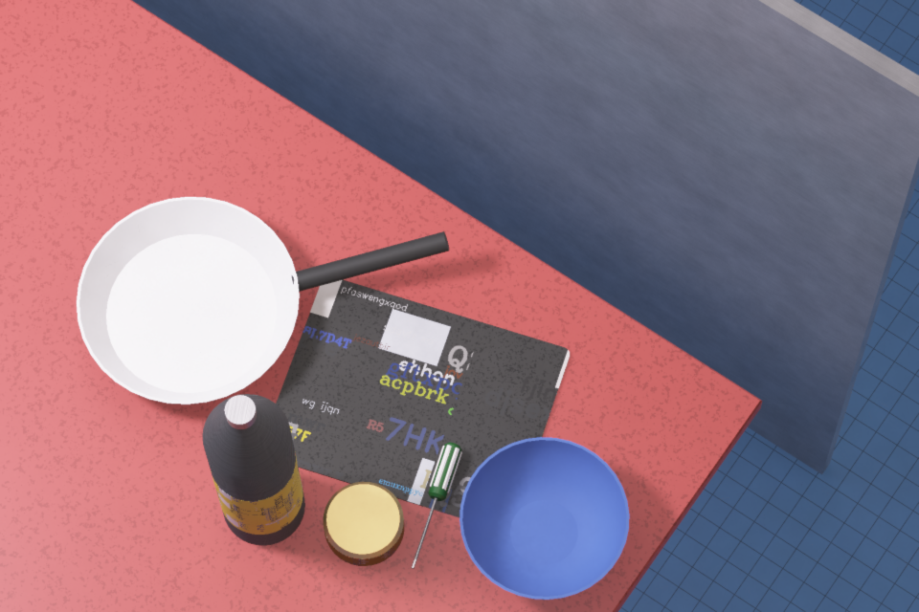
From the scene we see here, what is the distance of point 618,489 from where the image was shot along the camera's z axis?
3218mm

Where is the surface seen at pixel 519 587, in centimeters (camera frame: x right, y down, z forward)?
(6.2, 29.4, 320.7)

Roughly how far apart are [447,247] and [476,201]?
868 millimetres

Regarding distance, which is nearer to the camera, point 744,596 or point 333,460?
point 333,460

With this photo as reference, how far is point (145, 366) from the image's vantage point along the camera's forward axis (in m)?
3.331

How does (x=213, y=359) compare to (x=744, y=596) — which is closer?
(x=213, y=359)

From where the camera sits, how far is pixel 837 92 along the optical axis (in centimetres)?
321.6

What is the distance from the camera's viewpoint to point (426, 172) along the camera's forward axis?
4.197m

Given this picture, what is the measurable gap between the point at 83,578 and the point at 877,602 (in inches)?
52.24

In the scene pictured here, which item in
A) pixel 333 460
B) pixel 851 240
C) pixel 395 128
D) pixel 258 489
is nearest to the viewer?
pixel 258 489

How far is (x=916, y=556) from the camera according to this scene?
13.716ft

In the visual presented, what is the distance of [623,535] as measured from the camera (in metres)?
3.198

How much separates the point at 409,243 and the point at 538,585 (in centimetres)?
39.6

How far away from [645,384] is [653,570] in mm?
905

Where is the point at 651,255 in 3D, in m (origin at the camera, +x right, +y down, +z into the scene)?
(0.245, -0.064, 3.936)

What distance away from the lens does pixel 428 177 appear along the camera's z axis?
13.808 ft

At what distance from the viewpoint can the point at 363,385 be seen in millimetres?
3321

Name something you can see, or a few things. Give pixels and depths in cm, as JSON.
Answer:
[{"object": "can", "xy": [364, 523], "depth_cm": 323.1}, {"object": "bowl", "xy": [544, 518], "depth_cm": 325.9}]
